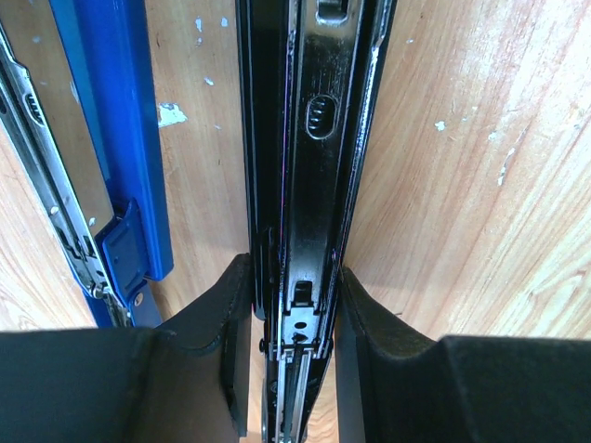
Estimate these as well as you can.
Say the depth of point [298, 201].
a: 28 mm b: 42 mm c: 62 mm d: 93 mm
d
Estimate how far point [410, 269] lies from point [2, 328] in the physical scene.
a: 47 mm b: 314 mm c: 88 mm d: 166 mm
b
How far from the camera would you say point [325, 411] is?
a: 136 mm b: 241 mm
b
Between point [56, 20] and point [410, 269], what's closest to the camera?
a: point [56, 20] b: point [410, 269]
a
